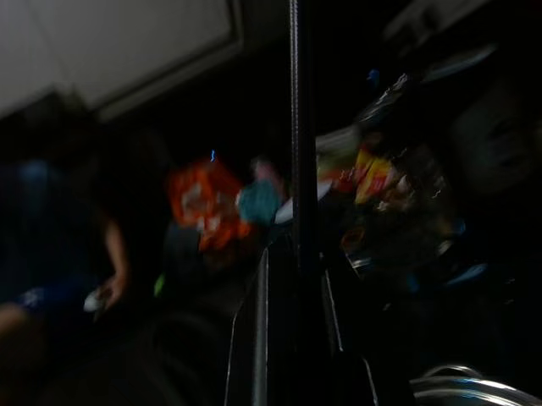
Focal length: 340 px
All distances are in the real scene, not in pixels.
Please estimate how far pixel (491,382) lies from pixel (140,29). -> 1054 millimeters
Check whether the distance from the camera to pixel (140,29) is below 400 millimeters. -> no
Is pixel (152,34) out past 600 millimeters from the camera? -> yes
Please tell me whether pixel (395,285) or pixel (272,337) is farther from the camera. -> pixel (395,285)
